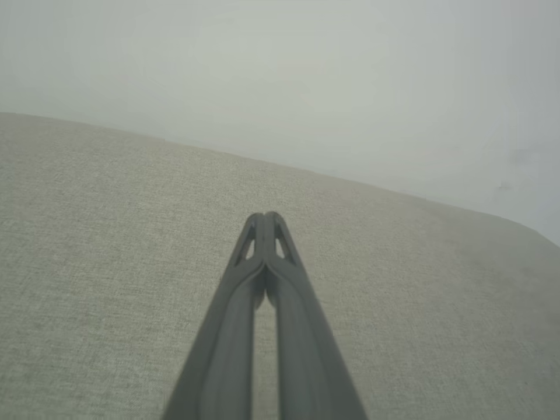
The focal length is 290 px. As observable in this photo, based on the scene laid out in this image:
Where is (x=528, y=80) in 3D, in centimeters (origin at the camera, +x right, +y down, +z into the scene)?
(54.8, -28.4, 60.5)

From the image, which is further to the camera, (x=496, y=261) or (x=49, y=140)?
(x=496, y=261)

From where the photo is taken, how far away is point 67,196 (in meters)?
0.261

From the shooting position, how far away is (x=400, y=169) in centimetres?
70.0

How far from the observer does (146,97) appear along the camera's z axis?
1.801 ft

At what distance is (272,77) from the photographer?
55.1 centimetres

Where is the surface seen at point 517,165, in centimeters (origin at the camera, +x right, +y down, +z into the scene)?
(61.4, -11.6, 72.9)

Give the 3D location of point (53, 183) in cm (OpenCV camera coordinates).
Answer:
(-22.2, -2.6, 27.1)

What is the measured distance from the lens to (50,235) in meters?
0.222

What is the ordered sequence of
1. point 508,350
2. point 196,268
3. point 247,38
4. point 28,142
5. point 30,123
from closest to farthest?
point 196,268, point 508,350, point 28,142, point 30,123, point 247,38

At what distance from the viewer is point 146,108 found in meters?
0.560

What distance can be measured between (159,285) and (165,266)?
19 mm

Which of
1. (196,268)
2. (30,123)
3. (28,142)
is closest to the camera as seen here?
(196,268)

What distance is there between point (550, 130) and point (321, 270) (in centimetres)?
78.9

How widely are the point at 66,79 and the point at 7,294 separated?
1.665ft

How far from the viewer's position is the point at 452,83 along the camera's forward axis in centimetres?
59.3

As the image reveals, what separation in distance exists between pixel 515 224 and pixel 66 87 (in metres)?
0.924

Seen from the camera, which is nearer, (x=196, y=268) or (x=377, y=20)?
(x=196, y=268)

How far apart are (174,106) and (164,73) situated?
0.207 ft

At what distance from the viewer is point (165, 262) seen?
233 mm

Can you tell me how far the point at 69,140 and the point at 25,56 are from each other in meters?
0.302

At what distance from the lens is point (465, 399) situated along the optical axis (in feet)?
0.716

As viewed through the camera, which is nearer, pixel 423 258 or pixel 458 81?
pixel 423 258
